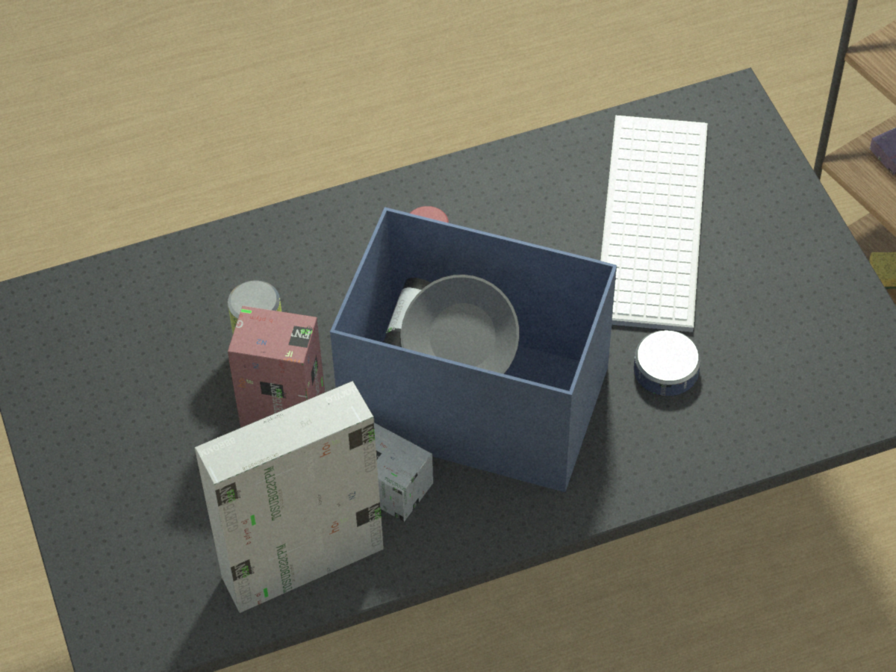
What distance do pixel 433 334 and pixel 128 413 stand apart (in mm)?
418

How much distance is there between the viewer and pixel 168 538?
100.74 inches

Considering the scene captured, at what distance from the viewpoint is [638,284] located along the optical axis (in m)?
2.75

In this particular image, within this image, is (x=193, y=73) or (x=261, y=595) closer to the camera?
(x=261, y=595)

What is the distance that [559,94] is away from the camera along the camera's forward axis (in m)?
4.01

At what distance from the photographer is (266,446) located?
7.487ft

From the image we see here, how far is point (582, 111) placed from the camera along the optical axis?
3.98 meters

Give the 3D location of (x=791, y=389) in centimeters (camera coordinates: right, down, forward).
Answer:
(44.5, 6.9, 267.6)

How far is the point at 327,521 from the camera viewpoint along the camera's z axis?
243.0 cm

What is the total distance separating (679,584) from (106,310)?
113.2 cm

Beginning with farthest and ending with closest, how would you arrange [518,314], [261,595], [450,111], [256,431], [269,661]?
[450,111]
[269,661]
[518,314]
[261,595]
[256,431]

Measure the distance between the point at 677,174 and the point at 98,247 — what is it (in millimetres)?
1346

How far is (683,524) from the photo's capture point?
3.45 metres

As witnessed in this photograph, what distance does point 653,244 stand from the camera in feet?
9.17

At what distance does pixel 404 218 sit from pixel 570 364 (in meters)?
0.31

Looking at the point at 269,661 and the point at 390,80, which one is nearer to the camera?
the point at 269,661

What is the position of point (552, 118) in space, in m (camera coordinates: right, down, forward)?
(0.200, -0.418, 3.974)

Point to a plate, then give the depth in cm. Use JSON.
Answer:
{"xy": [463, 323], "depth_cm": 256.7}
